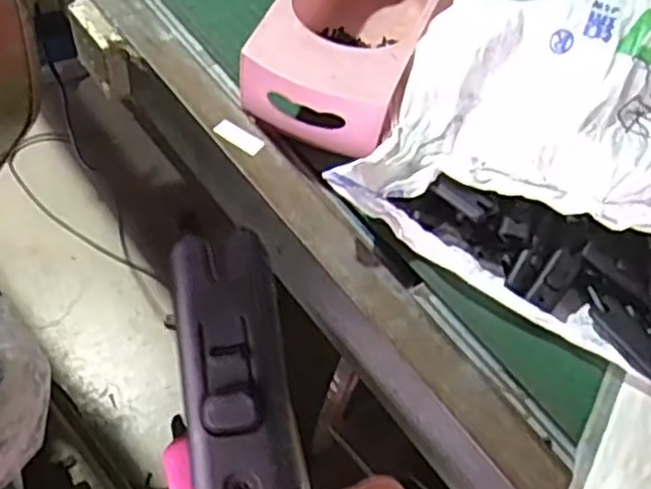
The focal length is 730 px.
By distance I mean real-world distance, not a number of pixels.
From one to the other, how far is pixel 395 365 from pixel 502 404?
9.0 centimetres

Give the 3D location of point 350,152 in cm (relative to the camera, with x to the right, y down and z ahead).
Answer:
(2.4, -8.8, 70.0)

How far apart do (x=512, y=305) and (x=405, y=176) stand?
0.146 metres

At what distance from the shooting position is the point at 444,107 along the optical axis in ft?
2.163

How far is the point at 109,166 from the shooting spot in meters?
1.650

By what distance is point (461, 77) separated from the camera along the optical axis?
0.648 metres

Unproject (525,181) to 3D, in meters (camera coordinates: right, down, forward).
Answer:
(0.173, -0.055, 0.645)

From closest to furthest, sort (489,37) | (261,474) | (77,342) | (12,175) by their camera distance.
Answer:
1. (261,474)
2. (489,37)
3. (77,342)
4. (12,175)

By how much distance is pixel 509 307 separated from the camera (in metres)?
0.646

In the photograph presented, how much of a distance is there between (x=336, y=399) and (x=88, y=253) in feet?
2.278

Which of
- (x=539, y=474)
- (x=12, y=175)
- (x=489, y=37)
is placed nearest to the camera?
(x=539, y=474)

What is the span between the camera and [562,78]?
24.47 inches

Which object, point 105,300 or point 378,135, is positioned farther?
point 105,300

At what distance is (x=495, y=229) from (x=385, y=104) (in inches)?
5.87

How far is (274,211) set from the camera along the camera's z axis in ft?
2.222

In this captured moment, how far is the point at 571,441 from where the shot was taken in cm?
60.2

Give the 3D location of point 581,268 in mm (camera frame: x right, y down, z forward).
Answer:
(225, 21, 660)

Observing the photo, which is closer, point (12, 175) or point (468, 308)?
point (468, 308)

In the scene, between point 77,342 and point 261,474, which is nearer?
point 261,474

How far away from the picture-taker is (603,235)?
657 mm

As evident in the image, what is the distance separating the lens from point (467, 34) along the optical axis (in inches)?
25.90

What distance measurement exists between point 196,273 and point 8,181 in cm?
156.6

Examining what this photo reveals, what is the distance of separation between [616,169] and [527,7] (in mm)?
159
